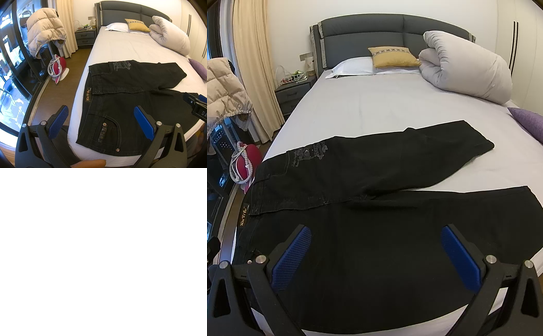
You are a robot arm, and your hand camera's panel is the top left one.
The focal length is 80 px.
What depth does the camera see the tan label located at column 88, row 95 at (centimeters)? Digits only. 33.1
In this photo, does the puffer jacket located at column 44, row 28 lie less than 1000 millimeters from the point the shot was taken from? yes
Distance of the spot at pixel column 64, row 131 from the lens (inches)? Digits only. 12.1
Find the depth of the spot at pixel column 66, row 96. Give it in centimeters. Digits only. 105.0
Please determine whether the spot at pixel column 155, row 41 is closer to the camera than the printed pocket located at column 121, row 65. no
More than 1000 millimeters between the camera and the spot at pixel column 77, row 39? yes
